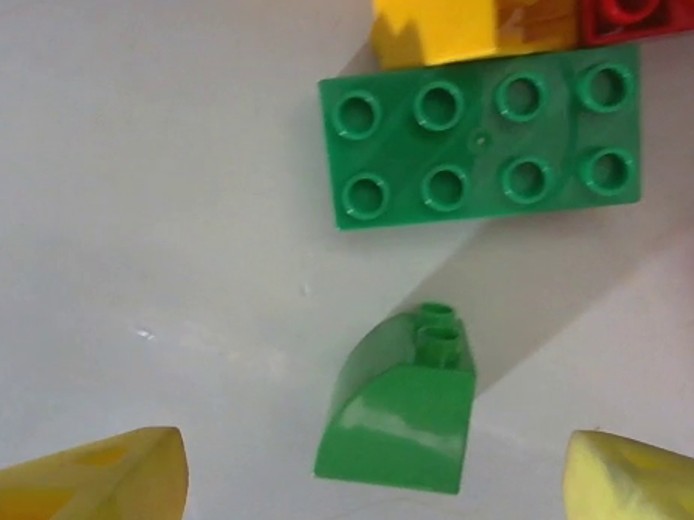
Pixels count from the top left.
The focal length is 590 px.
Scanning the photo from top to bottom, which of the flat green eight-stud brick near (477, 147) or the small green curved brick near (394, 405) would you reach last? the small green curved brick
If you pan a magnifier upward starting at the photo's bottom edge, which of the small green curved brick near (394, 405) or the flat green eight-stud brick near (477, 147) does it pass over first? the small green curved brick
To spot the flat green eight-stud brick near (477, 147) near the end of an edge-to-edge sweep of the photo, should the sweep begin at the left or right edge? left
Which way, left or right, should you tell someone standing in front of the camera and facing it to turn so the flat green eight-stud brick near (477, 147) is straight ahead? left
